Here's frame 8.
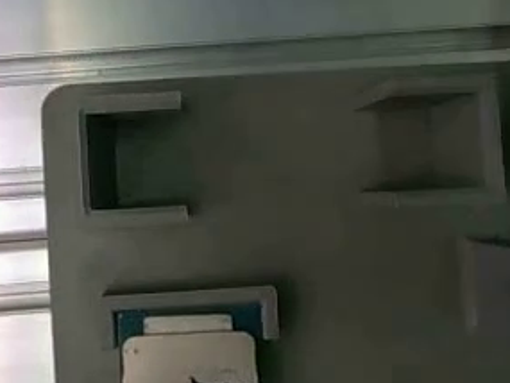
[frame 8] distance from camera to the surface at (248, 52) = 25.2 centimeters
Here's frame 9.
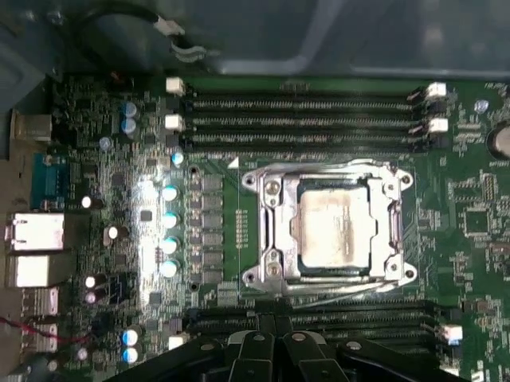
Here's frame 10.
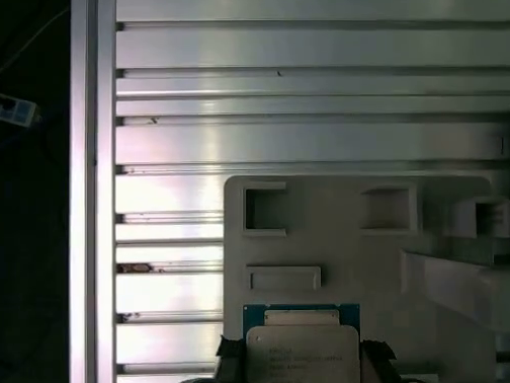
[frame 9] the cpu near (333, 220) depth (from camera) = 18.1 centimeters
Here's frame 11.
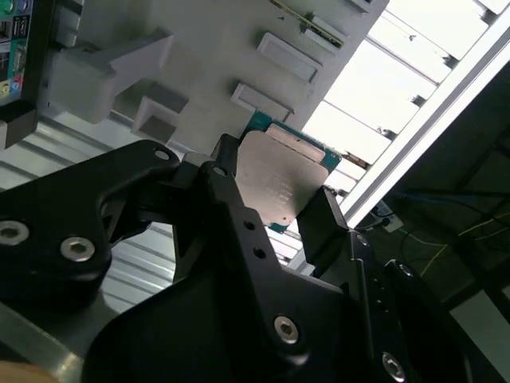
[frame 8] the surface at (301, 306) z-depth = 24.8 centimeters
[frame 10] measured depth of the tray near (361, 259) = 31.4 centimeters
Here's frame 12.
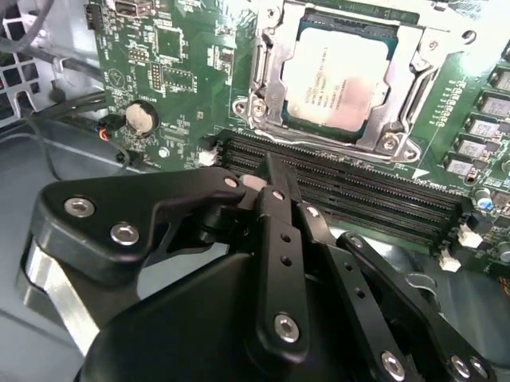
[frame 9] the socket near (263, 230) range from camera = 18.2 centimeters
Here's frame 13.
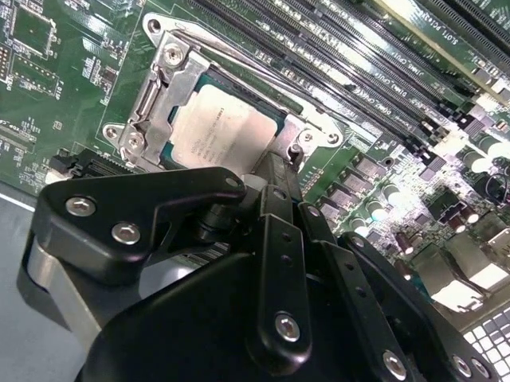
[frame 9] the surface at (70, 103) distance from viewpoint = 18.4 centimeters
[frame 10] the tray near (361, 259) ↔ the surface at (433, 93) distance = 15.2 centimeters
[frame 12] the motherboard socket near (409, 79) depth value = 13.9 centimeters
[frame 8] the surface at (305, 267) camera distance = 24.8 centimeters
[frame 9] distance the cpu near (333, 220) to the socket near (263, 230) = 4.1 centimeters
